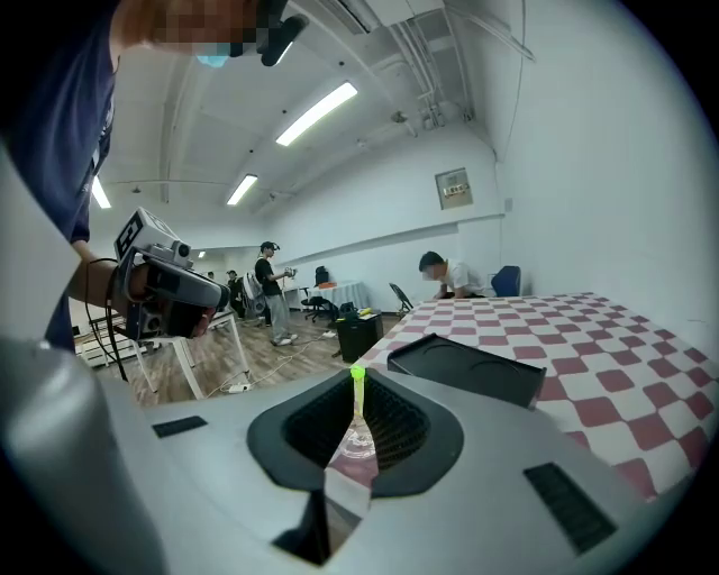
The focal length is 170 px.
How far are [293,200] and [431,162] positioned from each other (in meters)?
3.19

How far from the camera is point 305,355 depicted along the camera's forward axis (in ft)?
6.86

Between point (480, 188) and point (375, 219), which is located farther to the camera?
point (375, 219)

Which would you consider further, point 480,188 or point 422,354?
point 480,188

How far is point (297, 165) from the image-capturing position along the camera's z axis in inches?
113.30

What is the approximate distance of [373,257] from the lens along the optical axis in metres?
3.12

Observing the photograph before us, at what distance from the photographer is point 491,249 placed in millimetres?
1998

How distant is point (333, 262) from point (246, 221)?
295.5 cm

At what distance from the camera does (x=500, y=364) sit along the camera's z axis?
22.2cm

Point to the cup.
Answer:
[360,446]

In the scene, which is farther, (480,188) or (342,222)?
(342,222)

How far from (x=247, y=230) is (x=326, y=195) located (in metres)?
2.65

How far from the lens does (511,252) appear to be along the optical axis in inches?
71.25

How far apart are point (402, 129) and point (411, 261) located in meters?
2.19

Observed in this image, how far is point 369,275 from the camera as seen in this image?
10.655 ft

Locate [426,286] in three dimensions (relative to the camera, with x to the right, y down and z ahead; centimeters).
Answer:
(110.8, 2.3, 271.0)

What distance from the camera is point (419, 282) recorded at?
108.78 inches

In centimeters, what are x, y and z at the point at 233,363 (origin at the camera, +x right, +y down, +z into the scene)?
(-176.2, 108.6, 192.5)
